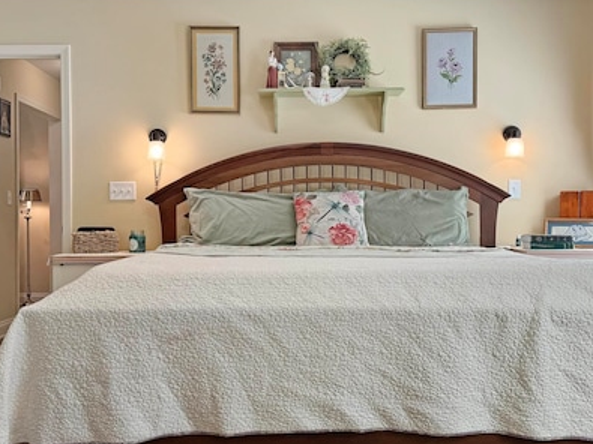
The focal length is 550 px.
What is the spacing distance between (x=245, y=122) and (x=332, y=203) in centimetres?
94

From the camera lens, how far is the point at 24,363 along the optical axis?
1.60 meters

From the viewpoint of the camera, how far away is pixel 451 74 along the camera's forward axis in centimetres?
375

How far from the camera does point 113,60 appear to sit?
3.73 metres

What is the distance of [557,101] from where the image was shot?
3.77m

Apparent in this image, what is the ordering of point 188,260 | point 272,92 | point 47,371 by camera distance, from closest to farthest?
point 47,371 → point 188,260 → point 272,92

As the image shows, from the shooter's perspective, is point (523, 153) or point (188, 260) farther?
point (523, 153)

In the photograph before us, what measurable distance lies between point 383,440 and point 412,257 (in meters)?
0.94

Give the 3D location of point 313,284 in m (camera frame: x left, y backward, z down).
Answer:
(-0.05, -1.76, 0.20)

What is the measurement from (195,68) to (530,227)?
8.21 feet

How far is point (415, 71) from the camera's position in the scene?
3.76 m

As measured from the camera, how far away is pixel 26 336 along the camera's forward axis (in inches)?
63.5

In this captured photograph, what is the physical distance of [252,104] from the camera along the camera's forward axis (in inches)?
148

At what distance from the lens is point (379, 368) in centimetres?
165

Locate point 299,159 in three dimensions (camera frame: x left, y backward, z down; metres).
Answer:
(-0.02, -3.65, -0.41)

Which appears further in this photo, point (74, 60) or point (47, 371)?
point (74, 60)

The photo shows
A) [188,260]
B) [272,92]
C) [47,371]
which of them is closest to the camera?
[47,371]

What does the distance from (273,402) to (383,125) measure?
2.48 metres

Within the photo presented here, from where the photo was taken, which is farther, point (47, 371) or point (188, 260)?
point (188, 260)

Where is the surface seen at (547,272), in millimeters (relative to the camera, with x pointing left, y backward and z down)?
(-810, -1798, 163)

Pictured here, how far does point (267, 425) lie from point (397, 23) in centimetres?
299

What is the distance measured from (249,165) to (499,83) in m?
1.78

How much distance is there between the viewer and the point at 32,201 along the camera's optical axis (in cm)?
618
